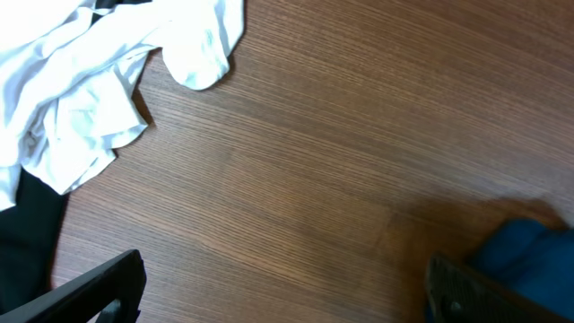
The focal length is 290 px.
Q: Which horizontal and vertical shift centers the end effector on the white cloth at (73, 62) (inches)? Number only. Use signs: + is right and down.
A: -7, -2
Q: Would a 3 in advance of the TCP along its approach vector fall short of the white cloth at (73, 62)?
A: Yes.
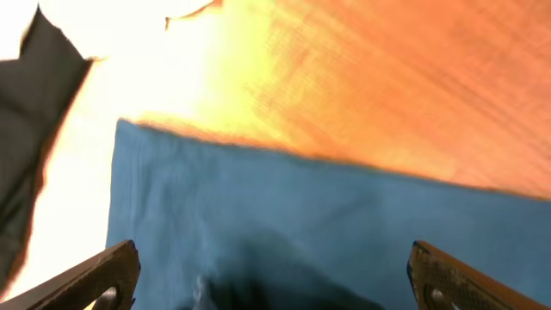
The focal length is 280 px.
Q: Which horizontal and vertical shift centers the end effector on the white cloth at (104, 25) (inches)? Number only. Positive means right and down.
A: -5, -3
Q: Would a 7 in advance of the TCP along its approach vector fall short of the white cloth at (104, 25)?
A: No.
